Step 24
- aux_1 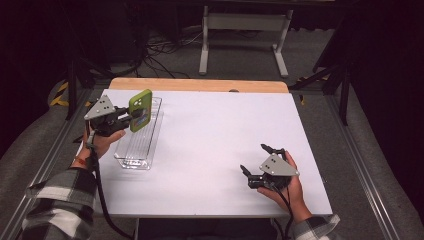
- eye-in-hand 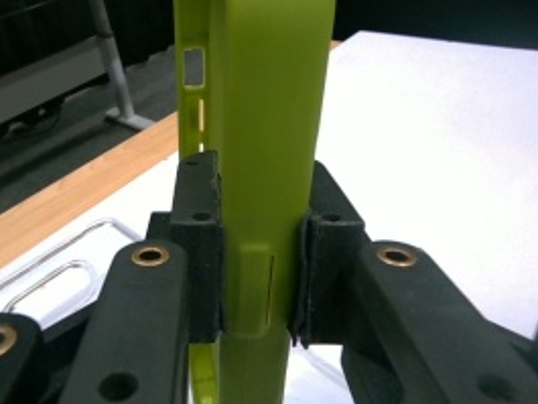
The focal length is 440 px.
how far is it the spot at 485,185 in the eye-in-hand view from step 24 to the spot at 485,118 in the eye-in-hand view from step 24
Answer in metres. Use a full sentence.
The distance of the spot at 485,185 in the eye-in-hand view from step 24 from the spot at 485,118 in the eye-in-hand view from step 24 is about 0.113 meters.
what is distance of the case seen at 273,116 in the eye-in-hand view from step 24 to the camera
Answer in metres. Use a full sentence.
In camera coordinates, the case seen at 273,116 in the eye-in-hand view from step 24 has a depth of 0.075 meters.
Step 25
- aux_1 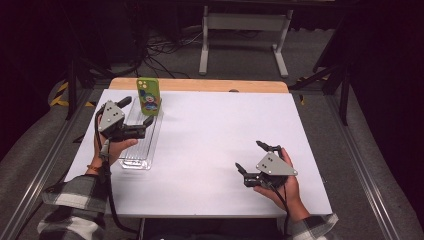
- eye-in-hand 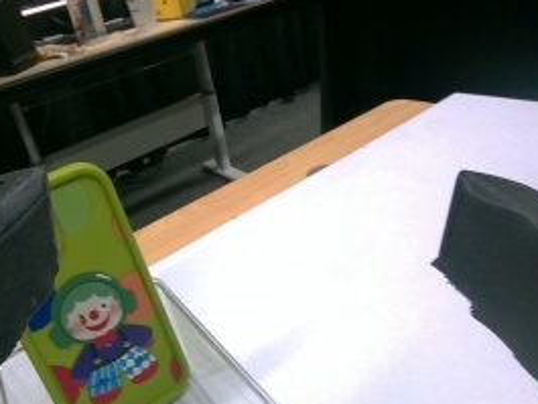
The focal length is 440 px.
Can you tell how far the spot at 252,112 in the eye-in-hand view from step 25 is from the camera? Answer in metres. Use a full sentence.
The estimated depth of the spot at 252,112 in the eye-in-hand view from step 25 from the camera is 2.564 meters.
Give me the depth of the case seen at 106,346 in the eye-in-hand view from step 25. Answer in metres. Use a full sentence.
By my estimate, the case seen at 106,346 in the eye-in-hand view from step 25 is 0.235 meters from the camera.
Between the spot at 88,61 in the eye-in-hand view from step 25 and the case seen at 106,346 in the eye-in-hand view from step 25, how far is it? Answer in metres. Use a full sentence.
The actual distance between the case seen at 106,346 in the eye-in-hand view from step 25 and the spot at 88,61 in the eye-in-hand view from step 25 is close to 0.930 meters.
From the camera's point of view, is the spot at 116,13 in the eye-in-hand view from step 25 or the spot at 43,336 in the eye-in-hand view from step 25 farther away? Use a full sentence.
Between the spot at 43,336 in the eye-in-hand view from step 25 and the spot at 116,13 in the eye-in-hand view from step 25, the one lying at greater depth is the spot at 116,13 in the eye-in-hand view from step 25.
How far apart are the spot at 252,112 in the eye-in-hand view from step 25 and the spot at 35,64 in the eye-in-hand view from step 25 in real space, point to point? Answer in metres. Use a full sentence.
A string stretched from the spot at 252,112 in the eye-in-hand view from step 25 to the spot at 35,64 in the eye-in-hand view from step 25 would measure 1.580 meters.
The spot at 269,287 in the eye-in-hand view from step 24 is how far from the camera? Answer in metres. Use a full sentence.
The spot at 269,287 in the eye-in-hand view from step 24 has a depth from the camera of 0.089 meters.
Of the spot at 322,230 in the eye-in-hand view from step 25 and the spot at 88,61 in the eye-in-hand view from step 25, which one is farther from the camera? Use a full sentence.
Comparing how far the spot at 88,61 in the eye-in-hand view from step 25 and the spot at 322,230 in the eye-in-hand view from step 25 are from the camera, the farther is the spot at 88,61 in the eye-in-hand view from step 25.
